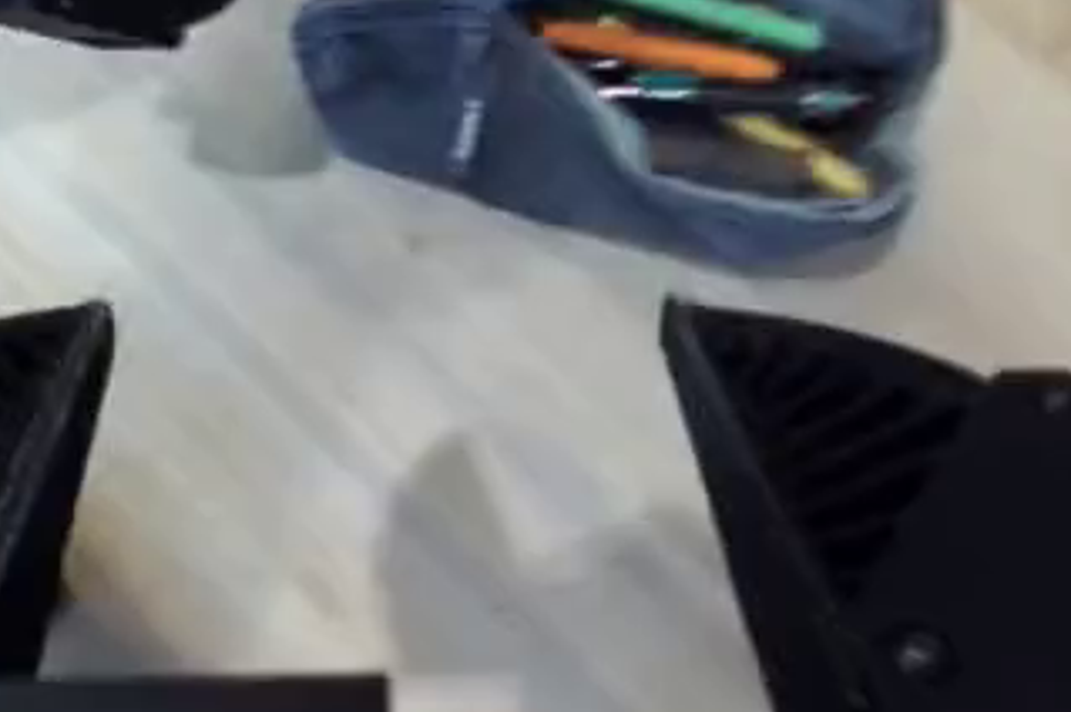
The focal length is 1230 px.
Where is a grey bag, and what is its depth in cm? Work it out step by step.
Location: (448, 99)
Endpoints: (307, 83), (924, 83)
Apparent size = 924 - 307 = 617 px
Real size ≈ 22.0 cm
Depth = focal length × real size / apparent size = 1230 × 22.0 / 617 = 43.9 cm
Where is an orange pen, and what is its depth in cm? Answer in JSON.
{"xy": [606, 38], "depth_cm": 43.9}
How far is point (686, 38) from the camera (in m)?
0.44
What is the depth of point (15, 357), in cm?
16.4
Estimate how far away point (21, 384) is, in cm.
16.0
